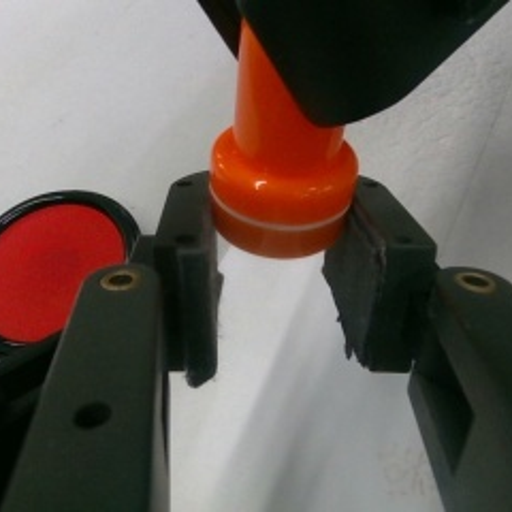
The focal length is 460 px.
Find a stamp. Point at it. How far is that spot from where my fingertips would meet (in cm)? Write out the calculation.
Where the fingertips would meet: pixel (261, 236), depth ≈ 10.8 cm
Stamp: pixel (280, 182), depth ≈ 8.4 cm
Ahead = object depth - fingertip depth = 8.4 - 10.8 = -2.4 cm
Right of the fingertips ≈ 0.2 cm
Down from the fingertips ≈ -0.9 cm
Distance = √(ahead² + right² + down²) = √((-2.4)² + 0.2² + (-0.9)²) = 2.6 cm
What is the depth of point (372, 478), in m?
0.133
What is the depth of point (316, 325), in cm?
15.8
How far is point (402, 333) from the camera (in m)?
0.085
